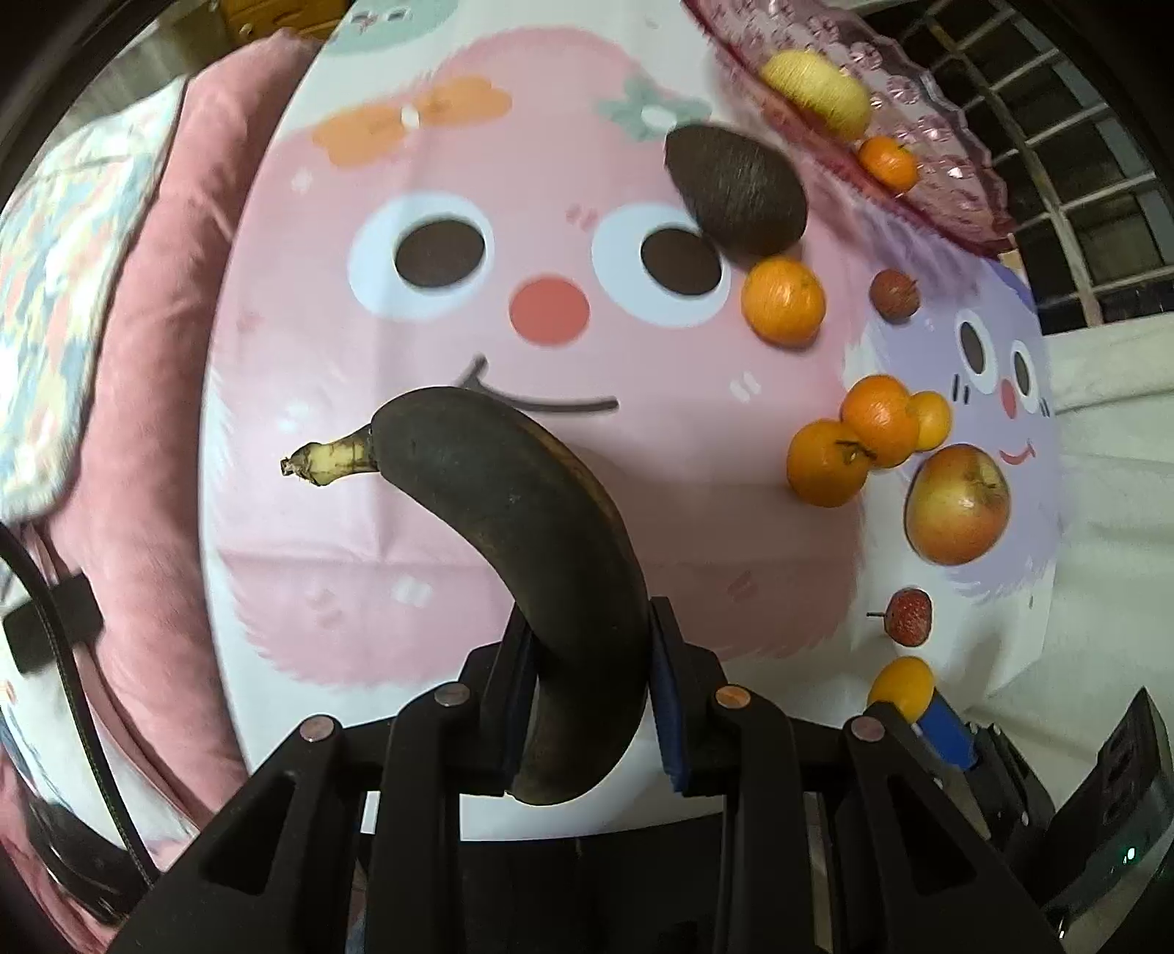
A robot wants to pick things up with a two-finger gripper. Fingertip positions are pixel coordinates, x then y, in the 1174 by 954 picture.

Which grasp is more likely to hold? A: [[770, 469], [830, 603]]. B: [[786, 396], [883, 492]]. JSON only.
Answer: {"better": "B", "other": "slips"}

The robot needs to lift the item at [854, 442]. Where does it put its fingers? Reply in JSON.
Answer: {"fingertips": [[816, 379], [874, 499]]}

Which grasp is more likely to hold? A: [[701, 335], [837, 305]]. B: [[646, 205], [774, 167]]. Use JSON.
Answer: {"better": "B", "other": "off_balance"}

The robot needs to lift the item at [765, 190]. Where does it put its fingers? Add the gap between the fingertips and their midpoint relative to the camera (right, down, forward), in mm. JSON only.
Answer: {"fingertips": [[668, 233], [811, 217]], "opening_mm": 89, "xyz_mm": [76, -129, 172]}

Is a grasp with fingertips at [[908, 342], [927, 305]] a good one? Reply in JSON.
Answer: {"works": false, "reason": "misses"}

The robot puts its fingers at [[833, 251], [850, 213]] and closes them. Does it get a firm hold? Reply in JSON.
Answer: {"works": false, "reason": "misses"}

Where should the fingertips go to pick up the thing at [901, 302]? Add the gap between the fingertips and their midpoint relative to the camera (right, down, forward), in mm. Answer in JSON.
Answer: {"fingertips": [[862, 265], [909, 330]], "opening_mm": 49, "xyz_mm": [179, -118, 204]}

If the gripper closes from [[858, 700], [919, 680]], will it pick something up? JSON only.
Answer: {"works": false, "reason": "misses"}

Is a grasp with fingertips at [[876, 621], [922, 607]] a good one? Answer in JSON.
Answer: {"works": true}

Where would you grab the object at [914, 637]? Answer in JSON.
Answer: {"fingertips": [[875, 651], [921, 573]]}

